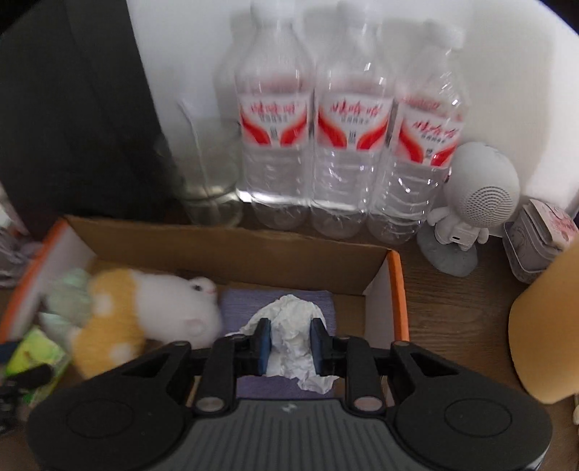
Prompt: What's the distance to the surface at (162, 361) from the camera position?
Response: 3.0 inches

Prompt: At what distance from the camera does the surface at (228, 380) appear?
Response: 2.6 inches

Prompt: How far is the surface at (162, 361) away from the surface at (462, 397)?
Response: 3.5 inches

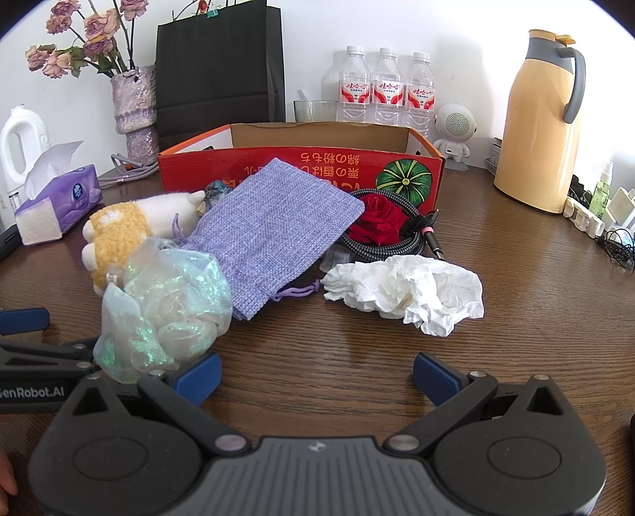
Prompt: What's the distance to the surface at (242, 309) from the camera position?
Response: 6.5 inches

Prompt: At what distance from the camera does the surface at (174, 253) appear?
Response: 5.5 inches

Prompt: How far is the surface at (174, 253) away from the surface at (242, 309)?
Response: 2.0 inches

